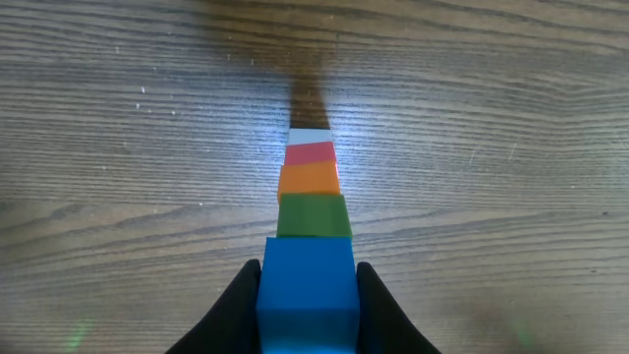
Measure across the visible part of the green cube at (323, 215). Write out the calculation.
Actual size ≈ 2.4 cm
Endpoints: (279, 215), (347, 216)
Size in the image = √((347 - 279)² + (216 - 215)²) = 68 px
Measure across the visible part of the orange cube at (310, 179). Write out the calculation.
Actual size ≈ 2.4 cm
Endpoints: (279, 183), (337, 177)
Size in the image = √((337 - 279)² + (183 - 177)²) = 58 px
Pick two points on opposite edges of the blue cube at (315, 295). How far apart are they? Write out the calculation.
Actual size ≈ 2.4 cm
Endpoints: (257, 295), (358, 295)
Size in the image = 358 - 257 = 101 px
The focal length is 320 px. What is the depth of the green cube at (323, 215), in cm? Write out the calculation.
Depth = focal length · actual size / size in the image = 320 · 2.4 / 68 = 11.3 cm
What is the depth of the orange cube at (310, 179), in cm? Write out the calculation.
Depth = focal length · actual size / size in the image = 320 · 2.4 / 58 = 13.2 cm
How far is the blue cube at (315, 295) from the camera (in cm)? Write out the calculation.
Depth = focal length · actual size / size in the image = 320 · 2.4 / 101 = 7.6 cm
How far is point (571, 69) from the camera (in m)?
0.185
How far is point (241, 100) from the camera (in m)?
0.188
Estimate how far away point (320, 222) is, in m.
0.111
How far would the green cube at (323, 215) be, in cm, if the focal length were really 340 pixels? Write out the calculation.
Depth = focal length · actual size / size in the image = 340 · 2.4 / 68 = 12.0 cm
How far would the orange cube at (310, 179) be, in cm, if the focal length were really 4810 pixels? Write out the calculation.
Depth = focal length · actual size / size in the image = 4810 · 2.4 / 58 = 199.0 cm
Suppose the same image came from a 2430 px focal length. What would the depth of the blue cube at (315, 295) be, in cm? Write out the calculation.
Depth = focal length · actual size / size in the image = 2430 · 2.4 / 101 = 57.7 cm
